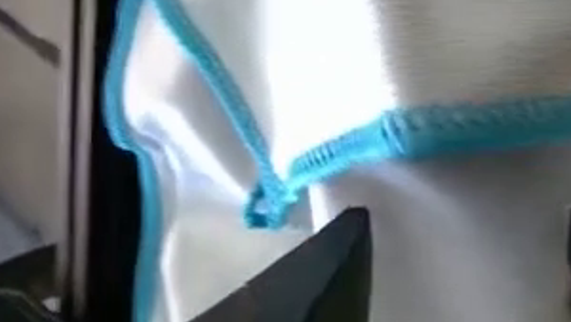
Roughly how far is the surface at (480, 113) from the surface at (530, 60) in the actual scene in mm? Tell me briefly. A string stretched from the surface at (480, 113) to the surface at (530, 60) would measure 10 mm.
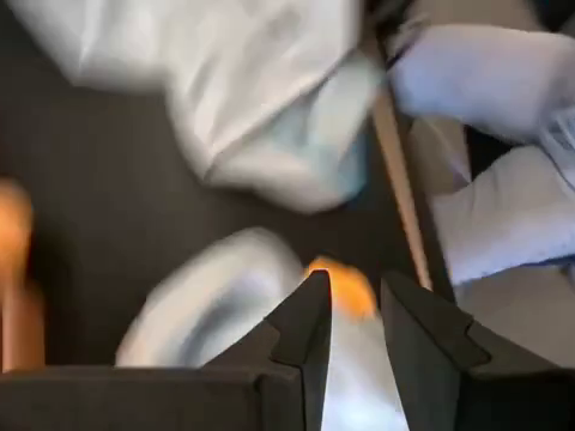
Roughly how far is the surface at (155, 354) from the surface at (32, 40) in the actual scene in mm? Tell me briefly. A string stretched from the surface at (155, 354) to the surface at (32, 40) would measure 201 mm.
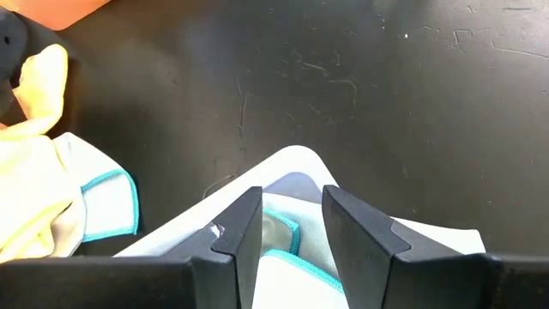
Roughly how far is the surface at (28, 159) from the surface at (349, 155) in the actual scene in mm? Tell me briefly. A string stretched from the surface at (28, 159) to the surface at (349, 155) would measure 313 mm.
